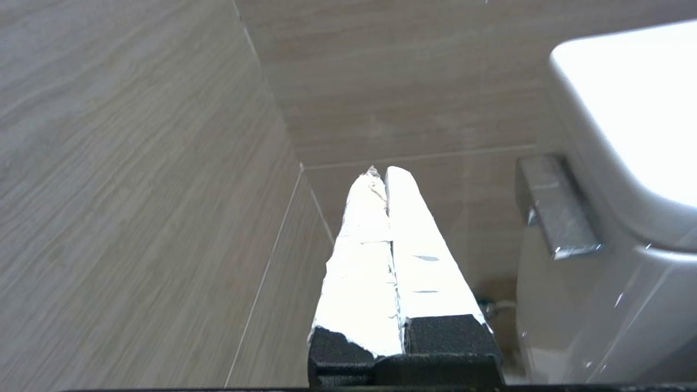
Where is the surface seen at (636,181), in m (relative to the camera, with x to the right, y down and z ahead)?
(0.119, -0.008, 0.151)

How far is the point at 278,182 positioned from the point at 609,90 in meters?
0.344

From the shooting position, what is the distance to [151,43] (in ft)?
0.822

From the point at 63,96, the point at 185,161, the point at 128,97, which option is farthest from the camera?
the point at 185,161

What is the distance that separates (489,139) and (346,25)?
0.216 metres

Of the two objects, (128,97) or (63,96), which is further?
(128,97)

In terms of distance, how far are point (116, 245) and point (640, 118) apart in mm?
295

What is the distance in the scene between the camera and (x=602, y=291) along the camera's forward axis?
19.1 cm

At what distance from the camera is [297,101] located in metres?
0.428

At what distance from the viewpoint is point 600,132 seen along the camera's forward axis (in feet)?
0.578

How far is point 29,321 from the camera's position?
168mm

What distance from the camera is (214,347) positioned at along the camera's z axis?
0.310 meters

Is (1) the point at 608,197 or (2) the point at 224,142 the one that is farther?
(2) the point at 224,142

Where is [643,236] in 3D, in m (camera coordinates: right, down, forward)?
(0.125, 0.015, 0.153)

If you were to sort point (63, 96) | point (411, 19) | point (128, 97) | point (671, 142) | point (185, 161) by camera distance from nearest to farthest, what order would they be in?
point (671, 142)
point (63, 96)
point (128, 97)
point (185, 161)
point (411, 19)

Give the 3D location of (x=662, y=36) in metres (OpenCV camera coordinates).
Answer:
(0.193, -0.103, 0.224)

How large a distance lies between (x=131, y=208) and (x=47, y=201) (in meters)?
0.053

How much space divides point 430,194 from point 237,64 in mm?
305

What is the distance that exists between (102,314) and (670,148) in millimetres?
301

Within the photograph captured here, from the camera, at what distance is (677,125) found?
16.0 centimetres

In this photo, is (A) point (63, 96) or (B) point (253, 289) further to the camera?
(B) point (253, 289)

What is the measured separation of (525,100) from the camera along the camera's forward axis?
1.302 feet

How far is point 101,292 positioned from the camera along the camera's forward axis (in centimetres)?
20.6
